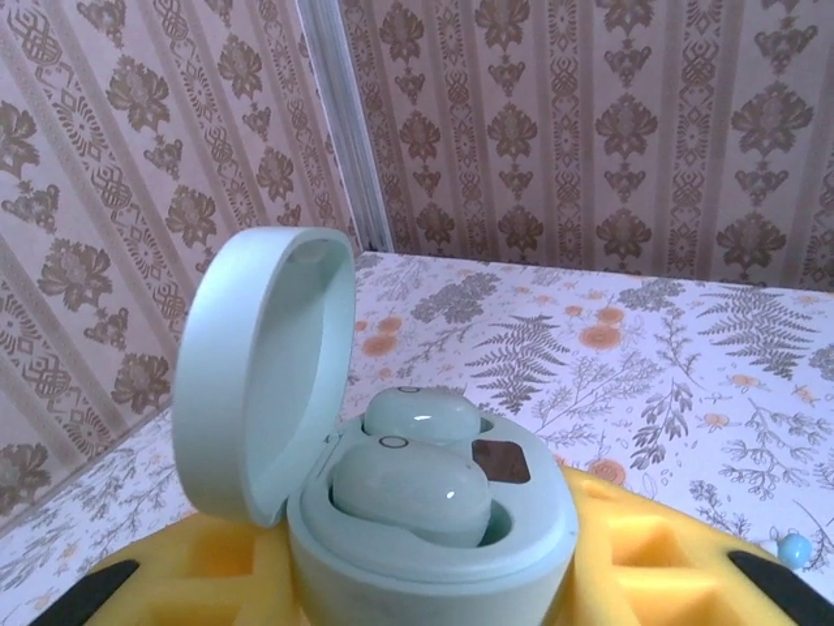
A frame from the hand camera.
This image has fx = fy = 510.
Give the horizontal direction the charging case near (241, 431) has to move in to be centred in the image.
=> right
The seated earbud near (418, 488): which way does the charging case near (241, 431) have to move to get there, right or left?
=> right
